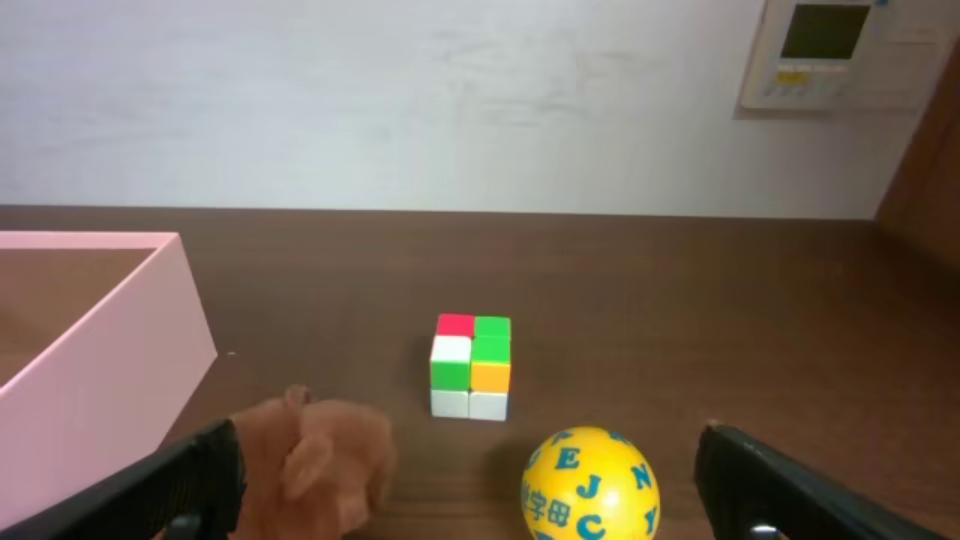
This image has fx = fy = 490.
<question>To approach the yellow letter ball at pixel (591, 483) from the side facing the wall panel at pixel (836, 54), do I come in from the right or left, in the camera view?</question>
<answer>Right</answer>
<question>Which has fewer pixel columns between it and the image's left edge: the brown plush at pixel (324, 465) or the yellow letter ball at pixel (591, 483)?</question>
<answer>The brown plush</answer>
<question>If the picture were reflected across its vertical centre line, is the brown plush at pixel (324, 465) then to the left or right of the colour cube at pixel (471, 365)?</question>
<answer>Right</answer>
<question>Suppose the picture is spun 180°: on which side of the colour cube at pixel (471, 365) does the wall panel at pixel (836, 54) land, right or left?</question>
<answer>Left</answer>
